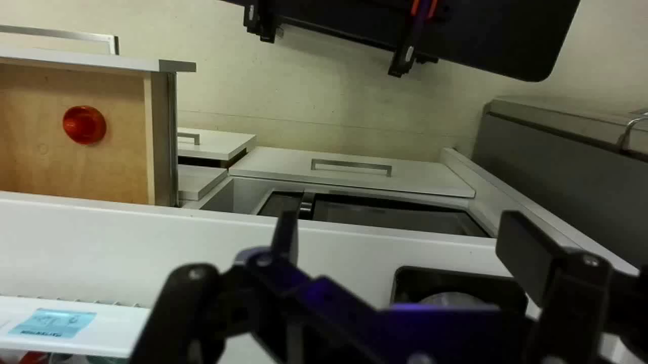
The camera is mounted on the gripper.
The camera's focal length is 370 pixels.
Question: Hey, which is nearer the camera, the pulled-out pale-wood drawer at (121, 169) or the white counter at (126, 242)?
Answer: The white counter.

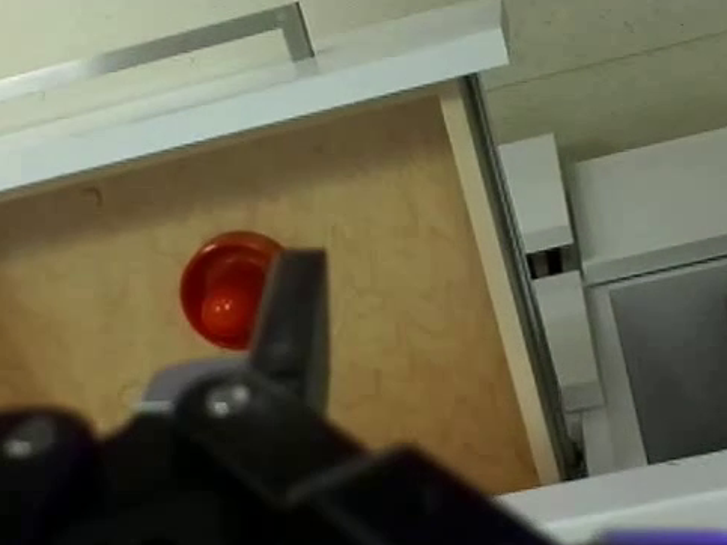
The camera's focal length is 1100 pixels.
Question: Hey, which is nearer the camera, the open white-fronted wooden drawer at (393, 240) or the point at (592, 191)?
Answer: The open white-fronted wooden drawer at (393, 240).

